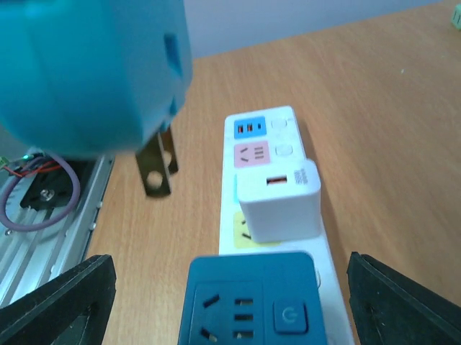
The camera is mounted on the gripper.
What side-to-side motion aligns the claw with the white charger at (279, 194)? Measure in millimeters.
29 mm right, more or less.
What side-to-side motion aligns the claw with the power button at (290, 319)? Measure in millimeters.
24 mm right, more or less.
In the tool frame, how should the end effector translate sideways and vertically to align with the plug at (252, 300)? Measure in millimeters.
Shift 9 mm right and 30 mm down.
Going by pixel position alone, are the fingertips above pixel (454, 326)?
Yes.
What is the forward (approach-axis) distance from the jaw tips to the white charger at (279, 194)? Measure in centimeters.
The white charger at (279, 194) is 7.3 cm ahead.
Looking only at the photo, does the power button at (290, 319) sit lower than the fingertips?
Yes.
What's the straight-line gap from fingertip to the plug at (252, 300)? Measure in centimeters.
Estimated at 3.4 cm.
